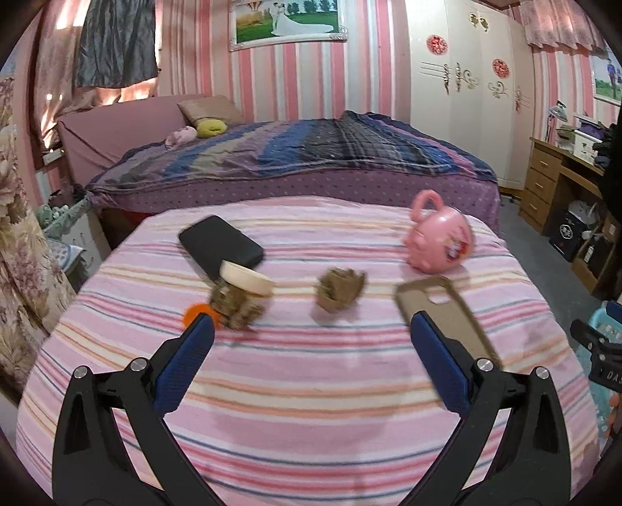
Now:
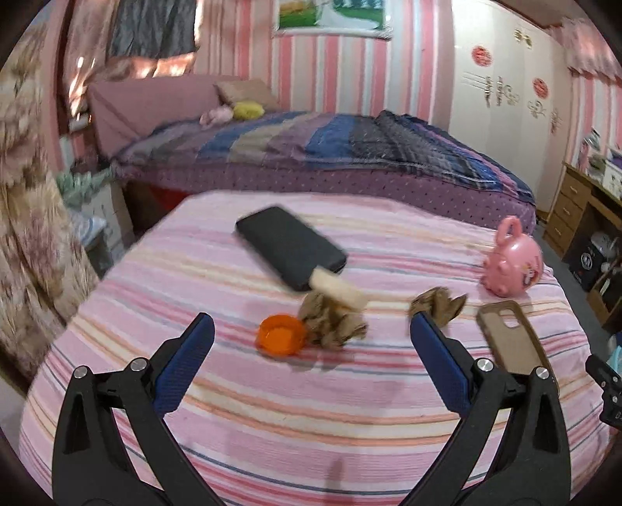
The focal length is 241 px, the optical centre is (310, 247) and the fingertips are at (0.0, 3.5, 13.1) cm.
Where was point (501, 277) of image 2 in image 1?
[420, 253]
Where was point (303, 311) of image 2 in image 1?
[210, 299]
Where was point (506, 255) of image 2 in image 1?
[423, 230]
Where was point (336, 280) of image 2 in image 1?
[240, 271]
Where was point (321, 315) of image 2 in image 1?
[227, 301]
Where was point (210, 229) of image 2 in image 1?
[161, 241]
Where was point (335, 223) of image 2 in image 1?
[263, 223]
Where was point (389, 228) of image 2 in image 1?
[312, 222]
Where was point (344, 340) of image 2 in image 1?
[246, 321]
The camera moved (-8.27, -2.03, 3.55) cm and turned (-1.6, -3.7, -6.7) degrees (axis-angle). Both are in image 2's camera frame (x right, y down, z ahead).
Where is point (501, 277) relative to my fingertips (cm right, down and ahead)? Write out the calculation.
Same point in image 1: (420, 253)
Lens distortion: too large to triangulate
Depth by eye ~ 22.2 cm
Right of the camera ~ 23.1 cm
Down from the camera ~ 3.7 cm
Offset = (right, down, depth) - fingertips = (23.1, 3.7, 22.2) - (0.0, 3.5, 13.1) = (23.1, 0.2, 9.1) cm
Is that point where the fingertips would close? no
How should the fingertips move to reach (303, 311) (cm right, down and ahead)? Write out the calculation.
Same point in image 1: (210, 299)
Lens distortion: too large to triangulate
Depth by eye ~ 19.3 cm
Right of the camera ~ -0.6 cm
Down from the camera ~ 5.3 cm
Offset = (right, down, depth) - fingertips = (-0.6, 5.3, 19.3) - (0.0, 3.5, 13.1) = (-0.6, 1.8, 6.2) cm
Is that point where the fingertips would close? no
